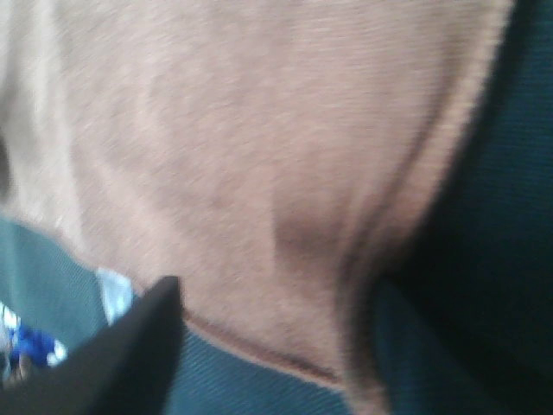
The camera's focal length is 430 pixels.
Query: Is the spot at 98,136 more remote from the camera than the spot at 548,37? Answer in JSON.
Result: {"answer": true}
Query: Camera distance of the spot at 278,240 (cm)? Roughly is fine. Answer in JSON.
Result: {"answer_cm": 12}
Query: Find the depth of the spot at 427,395. (in cm) Roughly is fine. Answer in JSON.
Result: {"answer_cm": 10}
Query: Judging from the image, how far is the spot at 543,105 from the spot at 439,316 (cm)? Roughly is fine. Answer in JSON.
Result: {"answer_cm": 5}
Query: What distance separates the spot at 527,282 from the camera (cm)? Roughly is fine. Answer in JSON.
Result: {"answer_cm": 9}
Query: dist the spot at 548,37 to the spot at 527,282 (cm)? Roughly is fine. Answer in JSON.
Result: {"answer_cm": 5}
Query: Need depth of the spot at 543,105 from the camera. (in cm) Roughly is fine. Answer in JSON.
Result: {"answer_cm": 8}
